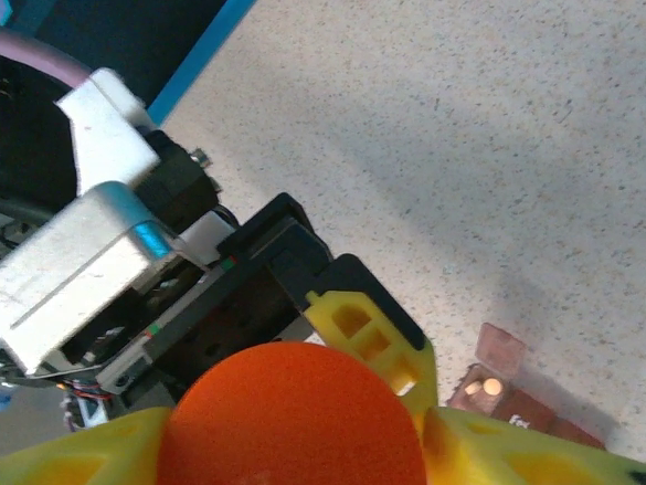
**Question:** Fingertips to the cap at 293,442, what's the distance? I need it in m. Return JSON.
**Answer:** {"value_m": 0.015}

